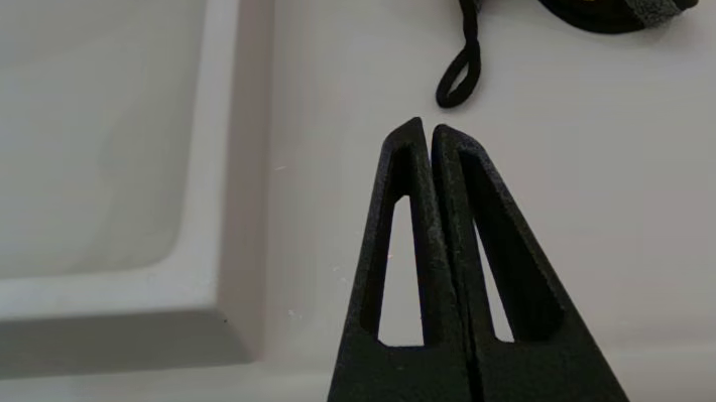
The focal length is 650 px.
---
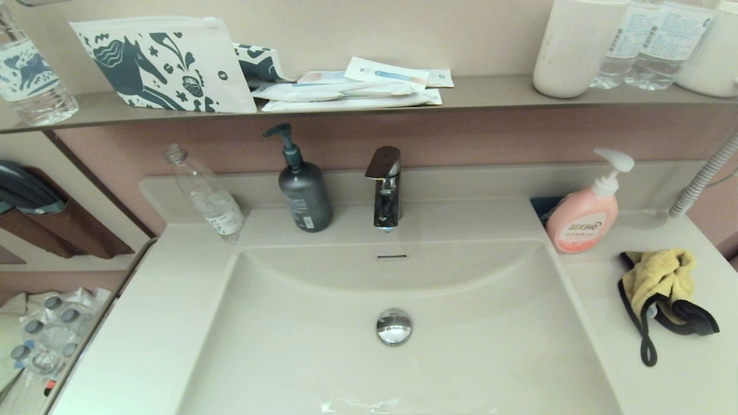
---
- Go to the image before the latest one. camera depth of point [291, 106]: 32.7 centimetres
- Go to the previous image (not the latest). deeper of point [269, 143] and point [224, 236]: point [269, 143]
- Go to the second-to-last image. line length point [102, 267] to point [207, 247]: 10.2 centimetres
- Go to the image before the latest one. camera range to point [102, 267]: 31.0 centimetres
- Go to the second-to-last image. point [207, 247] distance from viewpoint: 23.3 centimetres
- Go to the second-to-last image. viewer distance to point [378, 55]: 33.7 centimetres
